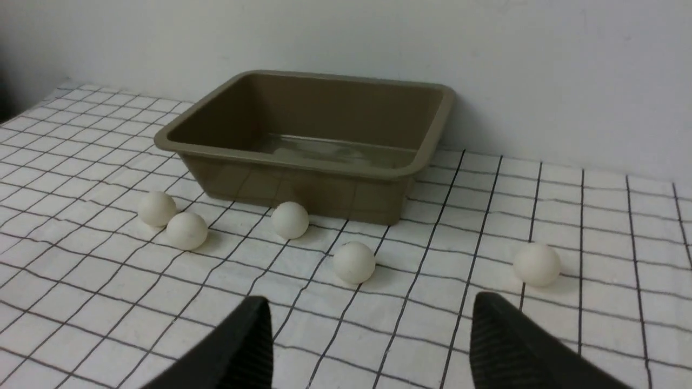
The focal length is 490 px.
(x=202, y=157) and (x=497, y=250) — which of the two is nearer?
(x=497, y=250)

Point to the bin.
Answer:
(303, 159)

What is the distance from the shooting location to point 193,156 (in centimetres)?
53.9

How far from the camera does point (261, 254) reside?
0.512 m

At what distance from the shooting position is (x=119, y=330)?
1.442 ft

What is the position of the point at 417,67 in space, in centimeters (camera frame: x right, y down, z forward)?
(7.7, -17.3, 62.6)

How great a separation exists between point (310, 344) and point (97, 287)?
23.5 centimetres

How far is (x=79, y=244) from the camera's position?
0.551 metres

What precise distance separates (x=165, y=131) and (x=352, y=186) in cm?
23.2

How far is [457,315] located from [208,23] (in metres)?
0.564

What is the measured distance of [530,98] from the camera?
0.585 m

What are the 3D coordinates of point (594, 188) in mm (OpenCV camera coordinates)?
(275, -17, 570)

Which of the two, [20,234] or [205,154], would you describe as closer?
[205,154]

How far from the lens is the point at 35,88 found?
1030 millimetres

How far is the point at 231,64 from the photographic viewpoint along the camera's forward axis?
0.756 metres

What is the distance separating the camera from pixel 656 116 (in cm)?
53.7

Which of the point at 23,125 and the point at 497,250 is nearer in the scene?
the point at 497,250

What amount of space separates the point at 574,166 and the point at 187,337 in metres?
0.483
